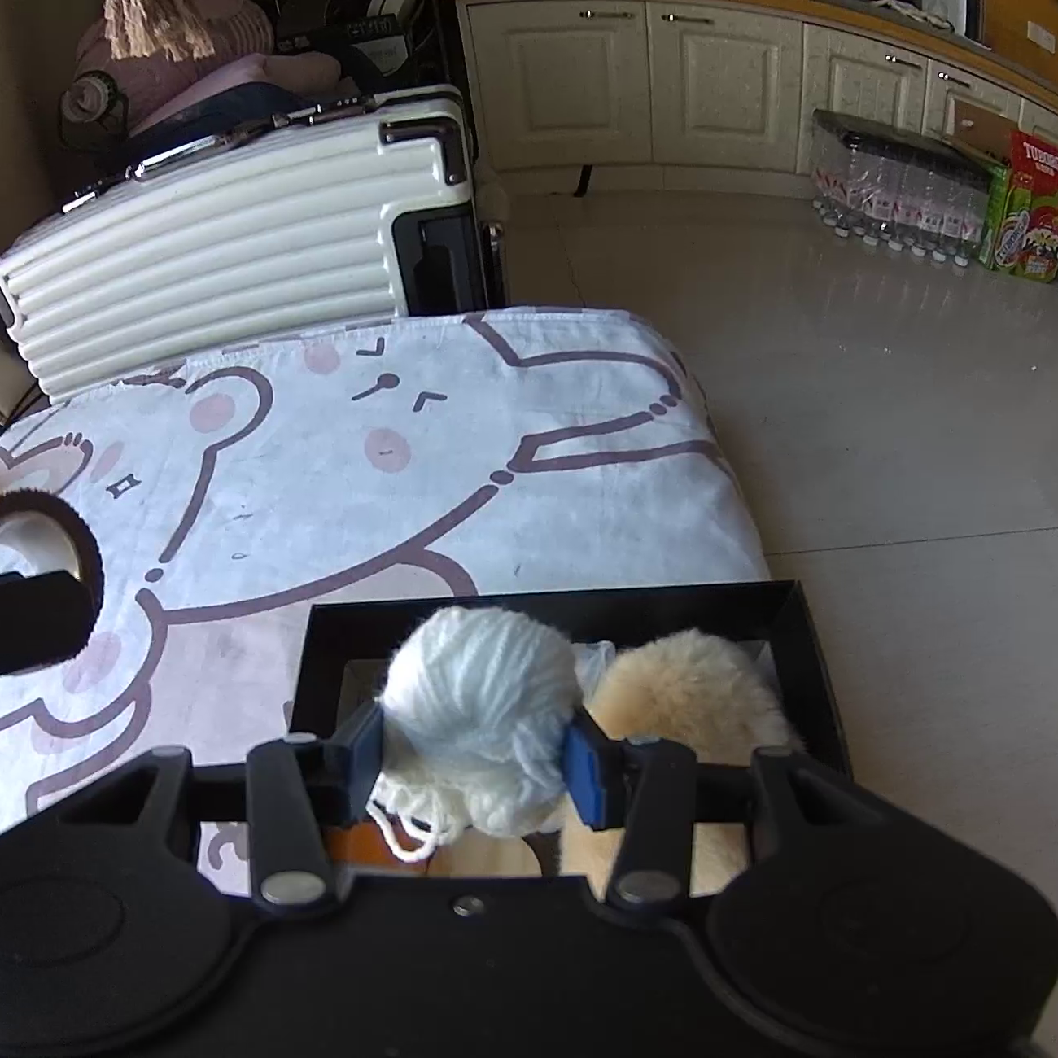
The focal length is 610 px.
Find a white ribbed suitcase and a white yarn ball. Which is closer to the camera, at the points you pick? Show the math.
White ribbed suitcase: pixel (343, 215), depth ≈ 42.4 cm
White yarn ball: pixel (483, 692), depth ≈ 12.1 cm
Depths: 12.1 < 42.4
Closer: white yarn ball
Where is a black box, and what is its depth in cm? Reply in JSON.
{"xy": [351, 640], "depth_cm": 25.4}
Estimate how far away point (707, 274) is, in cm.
86.8
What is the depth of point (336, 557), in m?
0.348
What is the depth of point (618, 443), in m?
0.375
